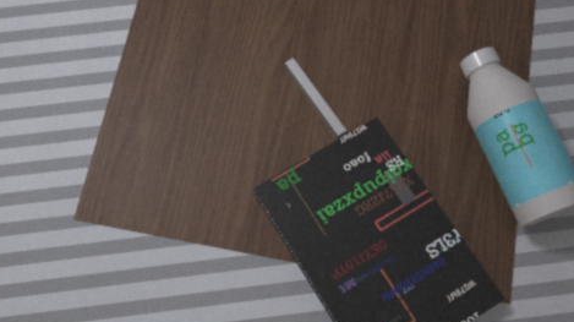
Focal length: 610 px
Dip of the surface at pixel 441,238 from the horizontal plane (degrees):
0°
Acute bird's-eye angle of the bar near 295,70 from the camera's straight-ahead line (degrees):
37°
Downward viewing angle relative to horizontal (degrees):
71°
